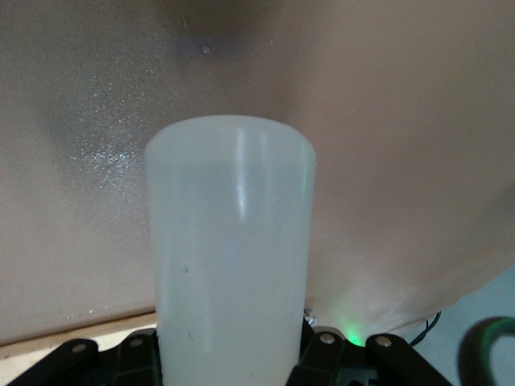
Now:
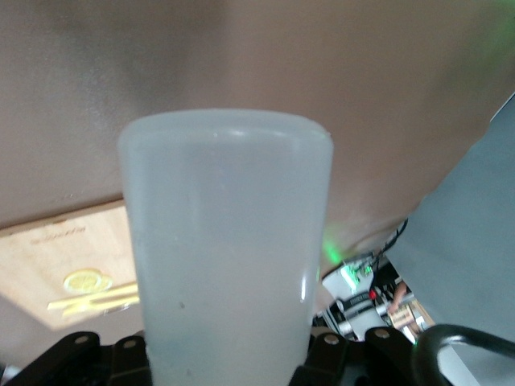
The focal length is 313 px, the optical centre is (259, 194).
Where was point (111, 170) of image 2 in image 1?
[145, 287]
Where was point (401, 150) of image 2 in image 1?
[456, 257]
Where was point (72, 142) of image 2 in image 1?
[107, 264]
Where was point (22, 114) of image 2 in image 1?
[54, 240]
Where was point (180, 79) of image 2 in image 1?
hidden
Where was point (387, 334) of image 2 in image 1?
on the gripper
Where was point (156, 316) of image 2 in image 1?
moved
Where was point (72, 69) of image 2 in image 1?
[128, 196]
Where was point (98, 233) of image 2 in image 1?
hidden
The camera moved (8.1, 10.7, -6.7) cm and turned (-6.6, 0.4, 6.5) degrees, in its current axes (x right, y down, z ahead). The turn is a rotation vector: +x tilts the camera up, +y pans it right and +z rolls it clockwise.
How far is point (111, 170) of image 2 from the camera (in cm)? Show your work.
Match in image 1: (145, 287)
Lens distortion: small
With the camera's turn undone = (145, 287) rotated by (6.6, -0.4, -6.5) degrees = (155, 261)
Disparity in y = 261 - 170 = 91 px
Pixels from centre = 261 - 194 = 67 px
Depth = (focal length * move down - pixels from centre * move ahead) / disparity = (313 * 10.7 - 67 * (-6.7)) / 91 = (3349.1 - (-448.9)) / 91 = 3798 / 91 = 41.7 cm
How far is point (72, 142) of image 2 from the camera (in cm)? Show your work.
Match in image 1: (107, 264)
Lens distortion: small
With the camera's turn undone = (107, 264) rotated by (6.6, -0.4, -6.5) degrees = (114, 244)
Disparity in y = 244 - 142 = 102 px
Pixels from centre = 244 - 194 = 50 px
Depth = (focal length * move down - pixels from centre * move ahead) / disparity = (313 * 10.7 - 50 * (-6.7)) / 102 = (3349.1 - (-335)) / 102 = 3684.1 / 102 = 36.1 cm
